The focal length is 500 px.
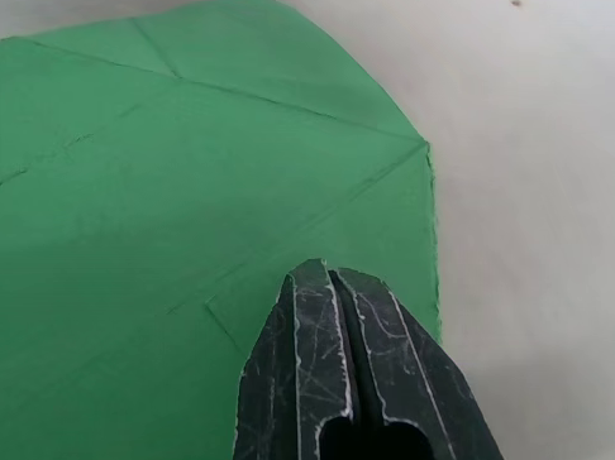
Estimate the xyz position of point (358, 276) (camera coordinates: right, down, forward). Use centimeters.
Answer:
(0.9, 0.8, 8.7)

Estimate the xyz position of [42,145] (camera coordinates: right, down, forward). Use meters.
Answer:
(-0.063, -0.020, 0.115)

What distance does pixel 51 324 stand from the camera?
96mm

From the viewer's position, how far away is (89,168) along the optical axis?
114mm

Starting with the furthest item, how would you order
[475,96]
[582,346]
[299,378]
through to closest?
[475,96], [582,346], [299,378]

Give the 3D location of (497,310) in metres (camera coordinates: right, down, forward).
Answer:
(0.045, 0.019, 0.118)

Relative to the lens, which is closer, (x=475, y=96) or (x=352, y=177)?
(x=352, y=177)

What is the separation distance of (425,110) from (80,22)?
0.10 m

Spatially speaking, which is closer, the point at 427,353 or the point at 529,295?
the point at 427,353

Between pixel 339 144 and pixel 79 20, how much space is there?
8.6 cm

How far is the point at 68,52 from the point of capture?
0.423ft

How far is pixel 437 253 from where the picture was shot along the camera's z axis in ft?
0.40

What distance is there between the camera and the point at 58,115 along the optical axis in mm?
120

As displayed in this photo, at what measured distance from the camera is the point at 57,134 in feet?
0.39

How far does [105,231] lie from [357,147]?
0.217 feet

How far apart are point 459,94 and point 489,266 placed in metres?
0.06

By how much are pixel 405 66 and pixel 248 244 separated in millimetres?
83

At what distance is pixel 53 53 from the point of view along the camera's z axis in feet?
0.42

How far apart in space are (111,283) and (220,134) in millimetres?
45

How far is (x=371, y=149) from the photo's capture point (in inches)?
5.19

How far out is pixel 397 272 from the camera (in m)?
0.12

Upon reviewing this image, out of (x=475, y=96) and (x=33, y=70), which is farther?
(x=475, y=96)

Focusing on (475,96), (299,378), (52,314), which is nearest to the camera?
(299,378)
